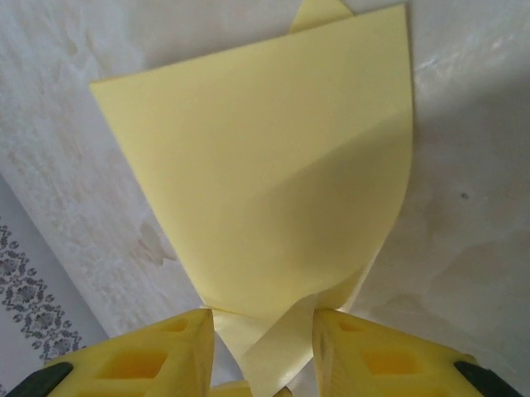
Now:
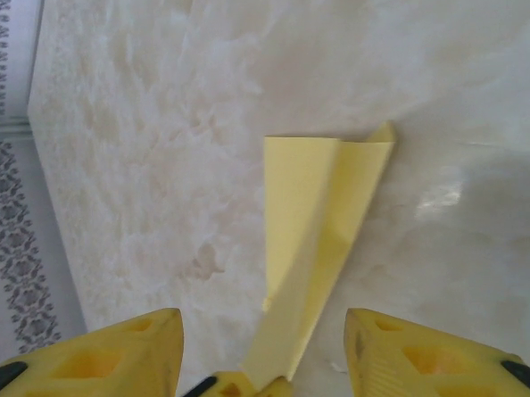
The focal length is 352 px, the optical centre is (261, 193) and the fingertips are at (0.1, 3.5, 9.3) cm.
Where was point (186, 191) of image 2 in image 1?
[99, 154]
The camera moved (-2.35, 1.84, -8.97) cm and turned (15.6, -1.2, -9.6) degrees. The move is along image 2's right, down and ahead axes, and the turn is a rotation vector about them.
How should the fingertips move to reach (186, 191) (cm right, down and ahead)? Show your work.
Same point in image 1: (99, 154)
Lens distortion: small
Without the rotation = (99, 154) rotated by (-15.6, 1.2, 9.6) degrees = (109, 224)
Parallax in x = 109 - 186 = -77 px
Pixels from centre = 109 - 261 = -152 px
Depth = (focal length * move right - pixels from centre * move ahead) / parallax = (352 * (-2.35) - (-152) * (-8.97)) / (-77) = (-827.2 - 1363.44) / (-77) = -2190.64 / (-77) = 28.4 cm
Right of the camera = (x - centre x) * depth / focal length = (186 - 261) * 28.4 / 352 = -6.1 cm
Down from the camera = (y - centre y) * depth / focal length = (191 - 193) * 28.4 / 352 = -0.2 cm
Offset = (right, down, depth) - fingertips = (-6.1, -0.2, 28.4) - (0.1, 3.5, 9.3) = (-6.2, -3.7, 19.1) cm
Between the fingers? no
